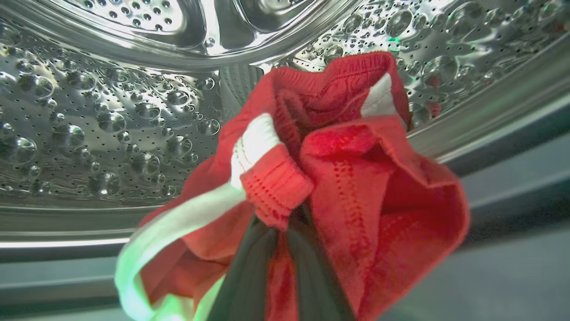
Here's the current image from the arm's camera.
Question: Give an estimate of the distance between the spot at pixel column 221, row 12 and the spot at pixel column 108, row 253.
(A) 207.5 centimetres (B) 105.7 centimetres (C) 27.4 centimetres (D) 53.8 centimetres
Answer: C

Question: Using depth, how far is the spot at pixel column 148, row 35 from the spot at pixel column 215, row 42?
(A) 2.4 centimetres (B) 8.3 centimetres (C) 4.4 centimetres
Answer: B

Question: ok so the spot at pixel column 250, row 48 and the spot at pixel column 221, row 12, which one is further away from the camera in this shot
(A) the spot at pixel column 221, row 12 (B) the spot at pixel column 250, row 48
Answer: B

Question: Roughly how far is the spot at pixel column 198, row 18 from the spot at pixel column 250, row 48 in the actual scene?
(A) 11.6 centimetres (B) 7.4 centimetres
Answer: B

